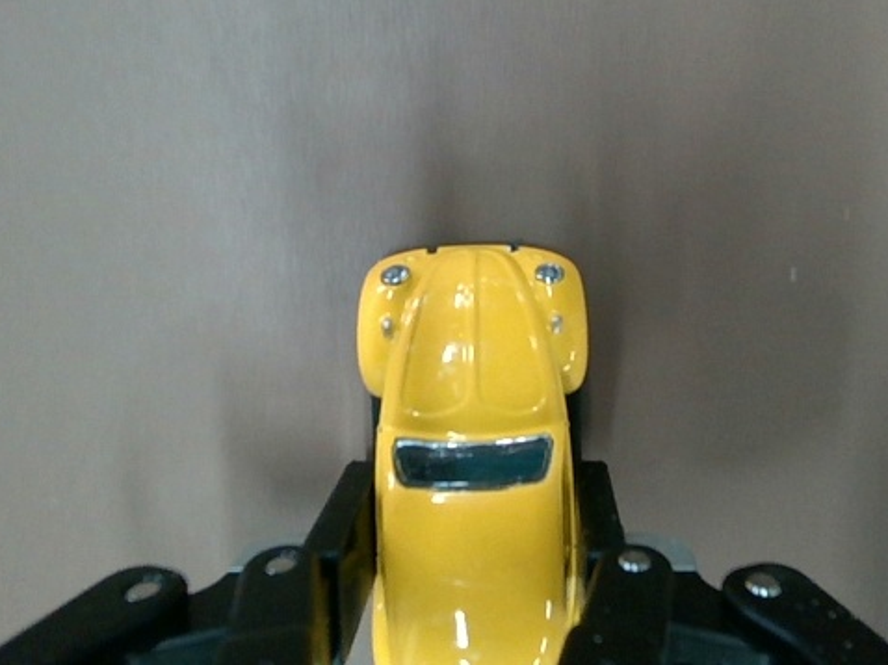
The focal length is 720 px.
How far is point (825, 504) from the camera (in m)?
0.170
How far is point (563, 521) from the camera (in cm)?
13.7
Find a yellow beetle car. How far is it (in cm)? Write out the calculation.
Pixel: (470, 329)
Opposite edges: (376, 455), (571, 455)
Size in the image = 571 - 376 = 195 px
Physical size: about 3.7 cm
Depth = focal length * physical size / size in the image = 720 * 3.7 / 195 = 13.7 cm
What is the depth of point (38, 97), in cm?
14.9
